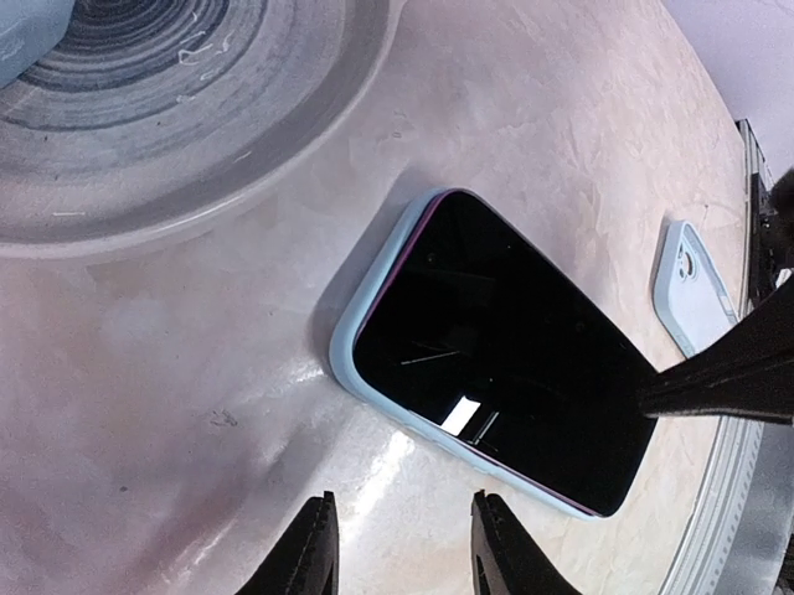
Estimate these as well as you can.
Q1. Along the approach direction, how far must the gripper still advance to reach the phone case at (343, 360) in m? Return JSON.
A1. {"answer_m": 0.04}

Q2. Is the grey plate at (186, 124) leftward or rightward of the gripper? Return JSON.
A2. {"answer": "left"}

Q3. Is the phone case at (343, 360) leftward or rightward of the gripper? Return JSON.
A3. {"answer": "left"}

